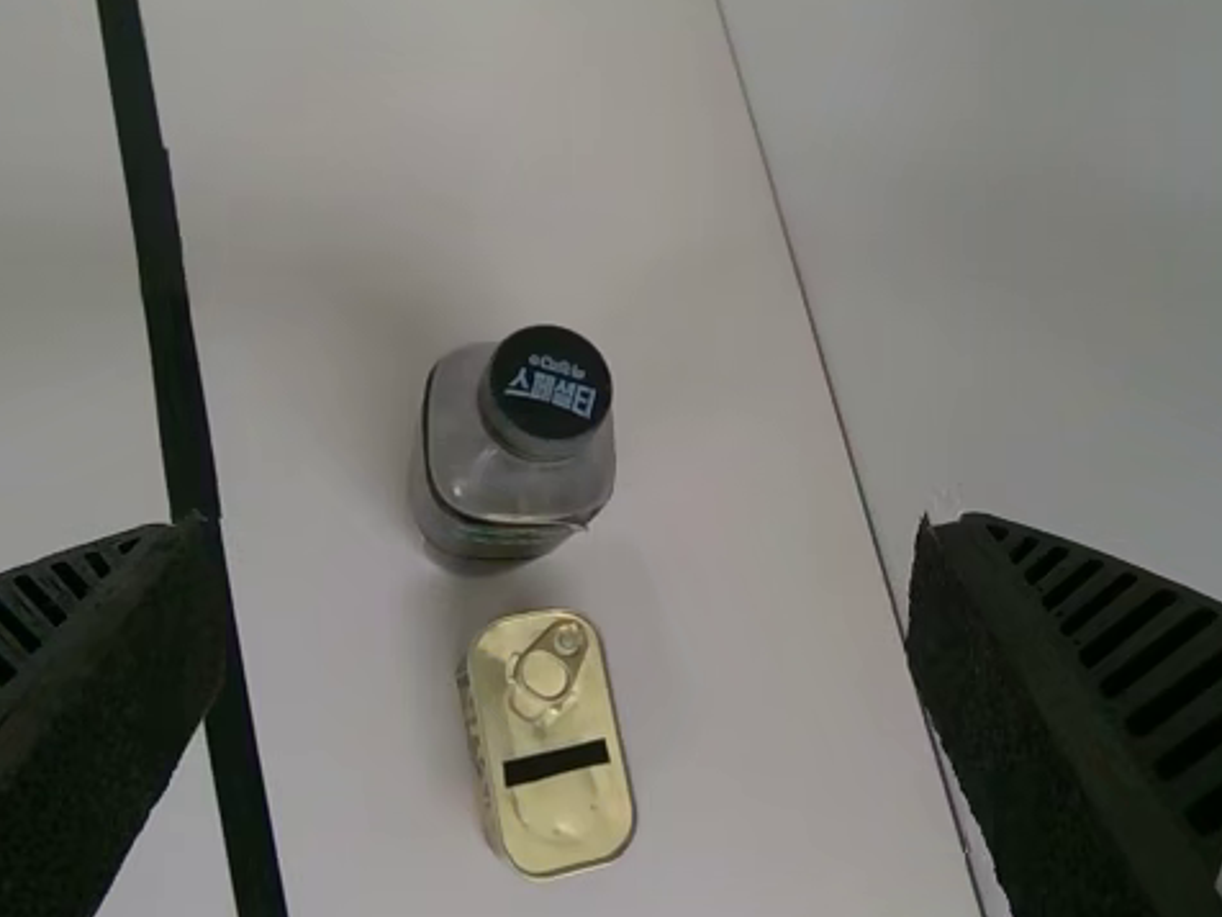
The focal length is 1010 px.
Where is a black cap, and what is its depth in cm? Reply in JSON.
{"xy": [548, 391], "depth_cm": 30.5}
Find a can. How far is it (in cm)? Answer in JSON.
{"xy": [537, 699], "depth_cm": 40.0}
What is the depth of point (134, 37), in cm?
47.2
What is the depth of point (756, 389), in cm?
51.8
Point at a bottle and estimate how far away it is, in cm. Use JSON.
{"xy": [514, 445], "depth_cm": 30.7}
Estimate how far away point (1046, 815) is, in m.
0.08
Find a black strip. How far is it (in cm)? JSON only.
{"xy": [183, 417], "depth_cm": 43.2}
